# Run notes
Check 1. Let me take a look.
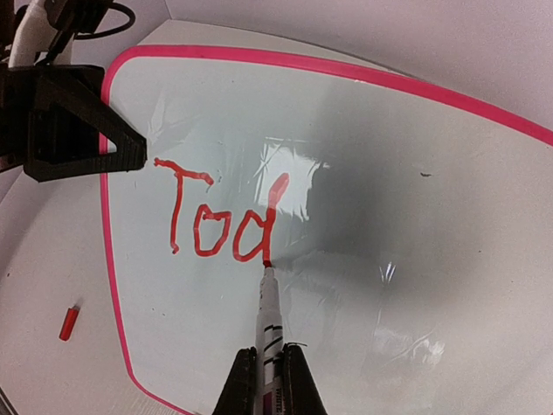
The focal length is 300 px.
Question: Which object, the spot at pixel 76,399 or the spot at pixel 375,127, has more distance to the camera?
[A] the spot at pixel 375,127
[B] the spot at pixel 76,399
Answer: B

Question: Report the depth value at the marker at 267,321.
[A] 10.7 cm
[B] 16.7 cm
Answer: A

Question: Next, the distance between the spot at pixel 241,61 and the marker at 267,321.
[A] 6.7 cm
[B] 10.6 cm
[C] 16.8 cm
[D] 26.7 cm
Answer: B

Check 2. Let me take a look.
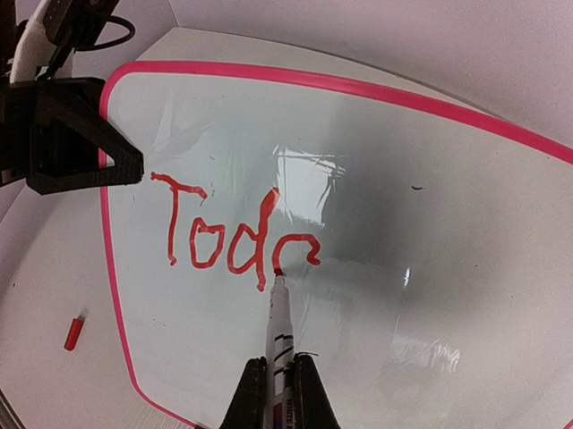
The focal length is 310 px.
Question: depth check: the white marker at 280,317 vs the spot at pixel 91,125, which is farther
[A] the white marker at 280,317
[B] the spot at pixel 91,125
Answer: B

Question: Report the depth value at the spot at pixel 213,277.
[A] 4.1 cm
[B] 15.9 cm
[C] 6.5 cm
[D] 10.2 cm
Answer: B

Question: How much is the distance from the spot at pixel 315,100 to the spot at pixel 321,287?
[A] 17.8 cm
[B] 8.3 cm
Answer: B

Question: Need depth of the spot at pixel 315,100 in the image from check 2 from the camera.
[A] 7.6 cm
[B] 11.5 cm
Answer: B

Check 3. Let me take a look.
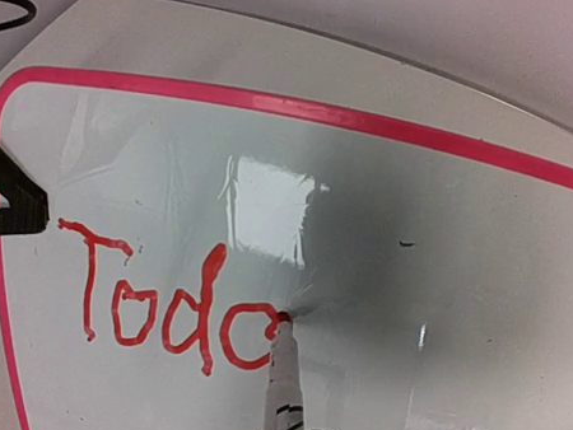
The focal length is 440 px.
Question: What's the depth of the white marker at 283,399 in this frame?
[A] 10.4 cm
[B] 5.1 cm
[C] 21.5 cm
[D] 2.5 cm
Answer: A

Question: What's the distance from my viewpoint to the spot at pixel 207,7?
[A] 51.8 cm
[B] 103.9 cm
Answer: A

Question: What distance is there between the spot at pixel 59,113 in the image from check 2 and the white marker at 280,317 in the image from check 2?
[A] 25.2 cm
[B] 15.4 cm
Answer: B

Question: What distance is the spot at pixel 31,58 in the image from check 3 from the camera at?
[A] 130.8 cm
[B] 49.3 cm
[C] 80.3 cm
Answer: B

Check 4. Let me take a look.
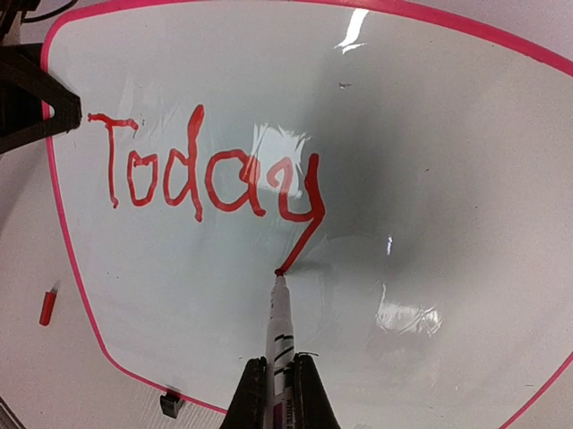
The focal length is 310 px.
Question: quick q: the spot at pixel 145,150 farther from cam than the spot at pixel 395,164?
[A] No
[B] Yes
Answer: B

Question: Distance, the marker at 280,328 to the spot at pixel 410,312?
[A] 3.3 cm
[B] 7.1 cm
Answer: B

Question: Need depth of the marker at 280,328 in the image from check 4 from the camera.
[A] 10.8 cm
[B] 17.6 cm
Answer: A

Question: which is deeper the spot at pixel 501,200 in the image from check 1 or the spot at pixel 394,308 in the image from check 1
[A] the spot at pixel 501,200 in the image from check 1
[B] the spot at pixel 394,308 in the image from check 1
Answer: B

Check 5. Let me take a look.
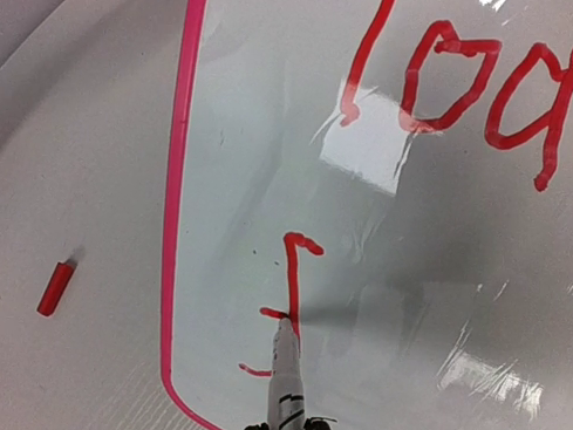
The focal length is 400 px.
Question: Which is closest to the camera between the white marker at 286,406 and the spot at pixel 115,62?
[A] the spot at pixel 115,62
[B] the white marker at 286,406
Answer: B

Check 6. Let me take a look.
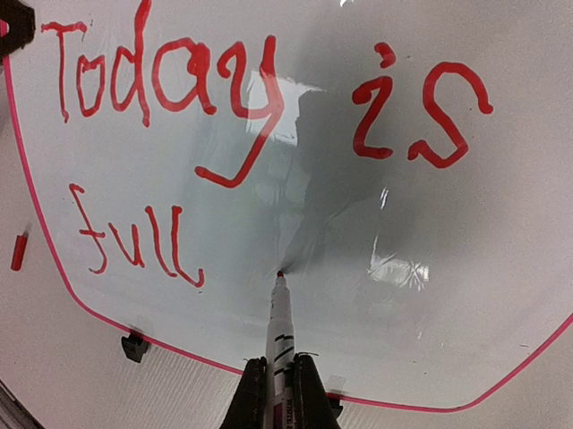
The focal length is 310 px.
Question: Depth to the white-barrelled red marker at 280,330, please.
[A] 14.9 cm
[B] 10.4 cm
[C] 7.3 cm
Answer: B

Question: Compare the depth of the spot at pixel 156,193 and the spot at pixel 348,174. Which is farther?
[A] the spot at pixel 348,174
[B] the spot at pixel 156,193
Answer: B

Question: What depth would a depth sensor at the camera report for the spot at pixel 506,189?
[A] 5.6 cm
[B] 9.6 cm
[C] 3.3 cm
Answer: B

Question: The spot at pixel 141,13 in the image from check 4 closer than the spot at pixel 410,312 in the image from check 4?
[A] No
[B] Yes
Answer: B

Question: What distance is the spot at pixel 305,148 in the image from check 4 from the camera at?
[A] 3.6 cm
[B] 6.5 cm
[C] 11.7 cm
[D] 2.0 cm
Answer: C

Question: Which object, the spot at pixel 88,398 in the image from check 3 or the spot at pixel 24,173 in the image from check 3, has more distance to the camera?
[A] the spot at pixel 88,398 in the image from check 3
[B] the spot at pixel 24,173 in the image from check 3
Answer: A

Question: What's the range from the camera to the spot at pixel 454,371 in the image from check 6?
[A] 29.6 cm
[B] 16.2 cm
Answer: B

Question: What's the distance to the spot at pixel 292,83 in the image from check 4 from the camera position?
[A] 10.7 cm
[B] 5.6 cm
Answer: A

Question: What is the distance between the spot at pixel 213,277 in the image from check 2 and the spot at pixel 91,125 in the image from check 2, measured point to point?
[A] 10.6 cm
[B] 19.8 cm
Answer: A

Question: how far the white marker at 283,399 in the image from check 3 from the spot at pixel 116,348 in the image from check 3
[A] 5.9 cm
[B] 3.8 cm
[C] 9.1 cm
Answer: C

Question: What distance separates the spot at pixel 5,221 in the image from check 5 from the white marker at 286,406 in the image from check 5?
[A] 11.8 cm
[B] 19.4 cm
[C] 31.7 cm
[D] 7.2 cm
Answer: C

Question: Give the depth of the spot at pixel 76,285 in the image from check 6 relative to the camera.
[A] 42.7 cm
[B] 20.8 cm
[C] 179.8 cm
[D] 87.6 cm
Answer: B

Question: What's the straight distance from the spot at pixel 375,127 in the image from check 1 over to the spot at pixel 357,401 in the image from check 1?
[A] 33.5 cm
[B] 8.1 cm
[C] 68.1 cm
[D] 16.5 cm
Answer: D

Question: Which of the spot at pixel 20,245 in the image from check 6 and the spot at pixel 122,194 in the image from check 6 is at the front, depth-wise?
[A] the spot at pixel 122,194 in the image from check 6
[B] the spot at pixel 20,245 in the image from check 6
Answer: A

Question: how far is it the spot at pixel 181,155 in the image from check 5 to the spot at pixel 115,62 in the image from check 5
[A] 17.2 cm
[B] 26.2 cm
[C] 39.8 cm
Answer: B

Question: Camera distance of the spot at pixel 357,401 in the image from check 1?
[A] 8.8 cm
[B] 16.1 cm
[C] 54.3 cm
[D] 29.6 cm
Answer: B

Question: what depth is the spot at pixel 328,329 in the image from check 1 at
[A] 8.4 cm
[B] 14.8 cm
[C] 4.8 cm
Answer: B

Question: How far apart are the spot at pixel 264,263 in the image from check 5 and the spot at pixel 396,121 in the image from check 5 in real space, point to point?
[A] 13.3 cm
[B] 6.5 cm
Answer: B

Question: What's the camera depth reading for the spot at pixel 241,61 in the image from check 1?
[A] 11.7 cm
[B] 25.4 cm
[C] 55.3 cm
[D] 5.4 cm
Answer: A

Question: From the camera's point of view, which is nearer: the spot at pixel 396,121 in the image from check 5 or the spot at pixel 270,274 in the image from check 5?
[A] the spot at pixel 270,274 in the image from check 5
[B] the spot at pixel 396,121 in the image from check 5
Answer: B

